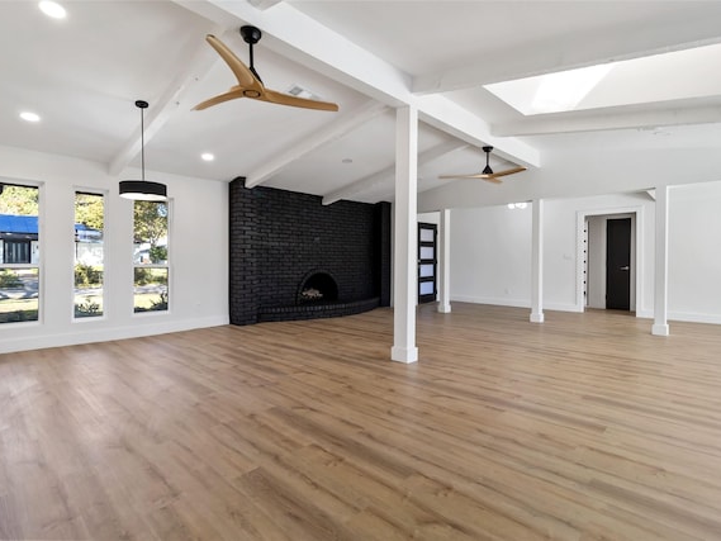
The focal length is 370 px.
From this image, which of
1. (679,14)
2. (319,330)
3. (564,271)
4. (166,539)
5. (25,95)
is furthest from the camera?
(564,271)

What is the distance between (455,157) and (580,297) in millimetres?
4215

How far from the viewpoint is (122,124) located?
4141 millimetres

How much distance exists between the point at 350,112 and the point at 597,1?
99.4 inches

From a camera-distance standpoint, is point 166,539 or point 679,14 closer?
point 166,539

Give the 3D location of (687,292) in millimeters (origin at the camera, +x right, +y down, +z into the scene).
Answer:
(5896, 391, 6788)

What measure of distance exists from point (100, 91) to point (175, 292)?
319cm

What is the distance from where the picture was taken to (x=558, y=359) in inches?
166

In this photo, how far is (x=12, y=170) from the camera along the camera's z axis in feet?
14.6

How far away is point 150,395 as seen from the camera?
2.97m

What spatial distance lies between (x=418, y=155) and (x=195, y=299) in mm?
4444

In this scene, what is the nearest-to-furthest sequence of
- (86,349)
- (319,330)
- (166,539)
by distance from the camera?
(166,539)
(86,349)
(319,330)

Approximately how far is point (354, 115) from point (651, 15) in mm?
2764

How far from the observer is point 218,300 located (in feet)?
21.0

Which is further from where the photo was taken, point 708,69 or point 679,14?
point 708,69

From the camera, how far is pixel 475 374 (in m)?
3.61

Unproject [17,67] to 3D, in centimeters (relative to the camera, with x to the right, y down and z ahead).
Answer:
(-291, -172, 305)

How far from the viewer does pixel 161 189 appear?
12.8 ft

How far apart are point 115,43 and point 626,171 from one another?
22.8 ft

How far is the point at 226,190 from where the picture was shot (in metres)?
6.49

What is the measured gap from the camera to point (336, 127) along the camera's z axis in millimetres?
4666

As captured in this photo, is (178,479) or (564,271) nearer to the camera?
(178,479)

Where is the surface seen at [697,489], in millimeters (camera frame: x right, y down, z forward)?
(1613, 1051, 1802)
